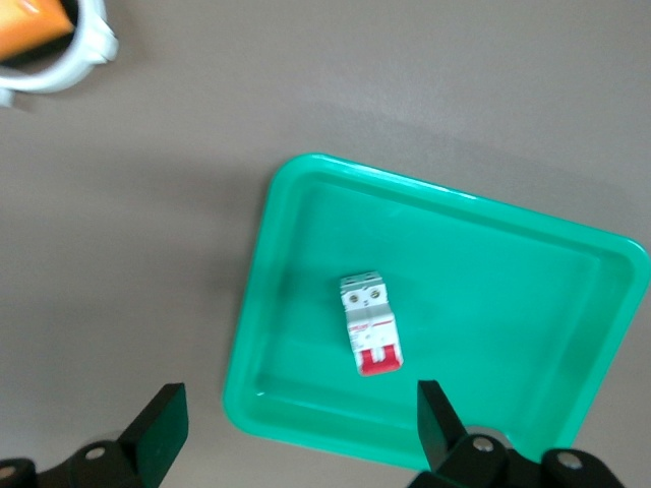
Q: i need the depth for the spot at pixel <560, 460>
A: 0.095 m
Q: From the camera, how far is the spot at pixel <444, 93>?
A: 0.321 m
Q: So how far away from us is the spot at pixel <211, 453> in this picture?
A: 0.402 m
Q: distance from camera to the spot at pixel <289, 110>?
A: 0.322 m
